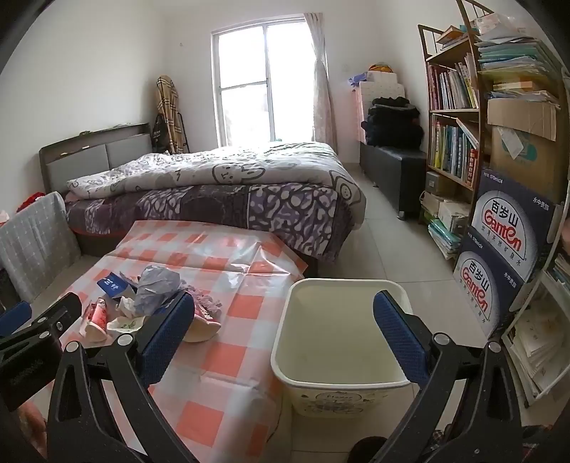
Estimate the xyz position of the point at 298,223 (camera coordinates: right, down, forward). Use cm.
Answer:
(3.9, -3.0, 64.0)

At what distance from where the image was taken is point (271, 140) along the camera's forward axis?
8.548 feet

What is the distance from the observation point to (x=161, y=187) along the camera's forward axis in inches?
33.44

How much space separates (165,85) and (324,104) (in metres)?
2.048

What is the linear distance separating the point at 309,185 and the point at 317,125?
6.237 feet

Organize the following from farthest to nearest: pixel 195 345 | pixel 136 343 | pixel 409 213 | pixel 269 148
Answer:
pixel 269 148, pixel 409 213, pixel 195 345, pixel 136 343

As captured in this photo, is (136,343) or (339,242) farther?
(339,242)

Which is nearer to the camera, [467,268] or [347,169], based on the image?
[467,268]

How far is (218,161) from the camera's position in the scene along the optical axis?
839 millimetres

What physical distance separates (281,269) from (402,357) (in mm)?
399

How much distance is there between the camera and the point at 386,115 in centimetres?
145.4

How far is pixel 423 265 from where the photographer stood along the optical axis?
0.820 m

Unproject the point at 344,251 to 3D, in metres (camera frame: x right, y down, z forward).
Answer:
(0.272, 0.082, 0.984)

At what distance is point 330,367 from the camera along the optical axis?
45.6cm

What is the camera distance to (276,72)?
7.131 feet

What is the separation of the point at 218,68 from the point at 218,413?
3230mm

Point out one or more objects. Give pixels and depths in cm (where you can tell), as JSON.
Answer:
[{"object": "black bench", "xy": [395, 175], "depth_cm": 116.8}, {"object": "bookshelf", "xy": [459, 118]}, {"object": "white bin", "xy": [338, 338], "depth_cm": 47.5}]

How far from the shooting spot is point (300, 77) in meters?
2.169
